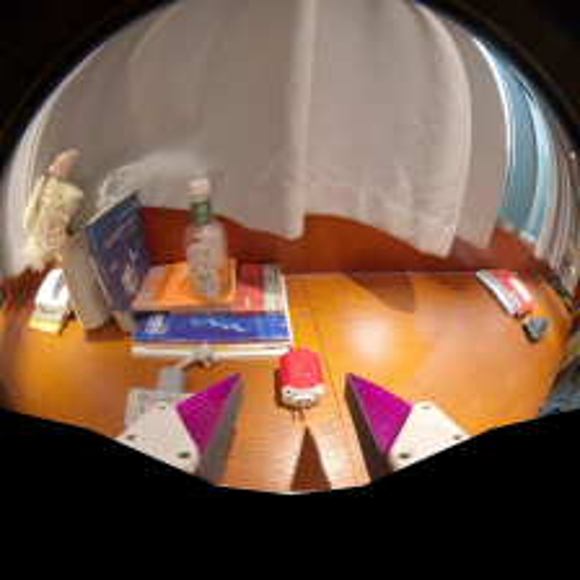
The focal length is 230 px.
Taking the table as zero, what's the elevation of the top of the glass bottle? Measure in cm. 24.9
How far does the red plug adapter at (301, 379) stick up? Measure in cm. 5.7
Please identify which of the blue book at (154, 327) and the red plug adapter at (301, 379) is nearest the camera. red plug adapter
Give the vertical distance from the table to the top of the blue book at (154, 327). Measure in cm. 2.7
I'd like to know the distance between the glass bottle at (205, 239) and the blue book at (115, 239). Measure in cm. 18.4
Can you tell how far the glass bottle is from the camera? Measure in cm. 31.0
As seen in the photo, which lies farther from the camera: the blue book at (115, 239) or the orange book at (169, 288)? orange book
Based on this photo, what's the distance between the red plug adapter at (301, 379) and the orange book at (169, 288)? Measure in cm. 30.7
